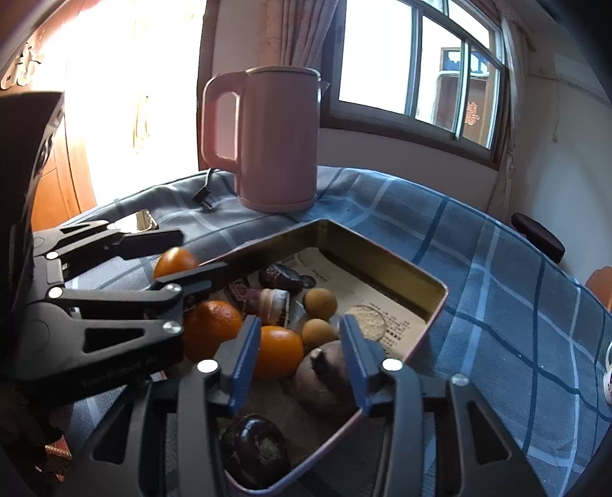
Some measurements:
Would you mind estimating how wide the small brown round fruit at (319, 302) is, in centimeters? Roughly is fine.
3 cm wide.
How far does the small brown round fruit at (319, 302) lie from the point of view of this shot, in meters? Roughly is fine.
That's 0.18 m.
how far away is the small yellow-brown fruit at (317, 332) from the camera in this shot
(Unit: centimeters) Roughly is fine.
Roughly 15 cm from the viewpoint.
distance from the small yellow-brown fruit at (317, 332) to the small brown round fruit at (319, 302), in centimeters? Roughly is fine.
Approximately 3 cm.
